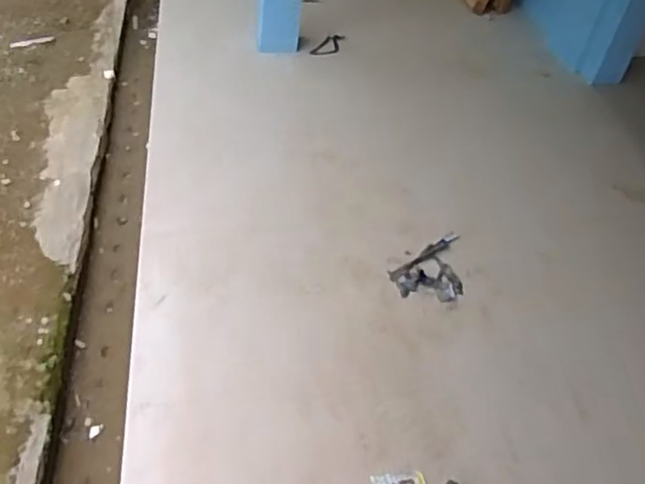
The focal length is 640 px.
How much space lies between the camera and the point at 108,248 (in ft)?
7.621

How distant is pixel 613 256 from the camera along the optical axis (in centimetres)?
212.1

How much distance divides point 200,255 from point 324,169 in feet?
2.200

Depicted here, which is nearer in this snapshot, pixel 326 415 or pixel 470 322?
pixel 326 415

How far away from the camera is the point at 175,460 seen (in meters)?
1.538

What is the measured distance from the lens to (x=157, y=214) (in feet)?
6.965

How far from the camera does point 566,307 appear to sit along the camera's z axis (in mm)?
1956

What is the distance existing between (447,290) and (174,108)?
133.4 cm

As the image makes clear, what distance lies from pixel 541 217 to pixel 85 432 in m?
1.622

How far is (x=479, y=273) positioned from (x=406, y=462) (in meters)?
0.690

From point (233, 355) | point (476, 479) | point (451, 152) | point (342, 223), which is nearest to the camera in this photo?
point (476, 479)

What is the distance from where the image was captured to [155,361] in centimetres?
169.1

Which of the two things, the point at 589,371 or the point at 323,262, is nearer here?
the point at 589,371

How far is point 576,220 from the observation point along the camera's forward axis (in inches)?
89.76

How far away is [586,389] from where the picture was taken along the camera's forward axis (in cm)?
177.9

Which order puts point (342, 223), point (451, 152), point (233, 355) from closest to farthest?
point (233, 355) < point (342, 223) < point (451, 152)

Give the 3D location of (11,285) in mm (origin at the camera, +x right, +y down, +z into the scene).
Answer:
(-982, 134, 1979)

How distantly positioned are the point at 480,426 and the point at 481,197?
0.925 m

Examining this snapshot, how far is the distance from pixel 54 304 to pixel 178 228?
17.50 inches

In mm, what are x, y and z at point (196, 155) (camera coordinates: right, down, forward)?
(-483, -331, 2385)

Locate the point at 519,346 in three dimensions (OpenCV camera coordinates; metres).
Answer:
(0.543, 0.283, 1.866)

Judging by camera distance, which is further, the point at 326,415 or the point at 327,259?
the point at 327,259

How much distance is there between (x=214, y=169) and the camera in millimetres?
2348
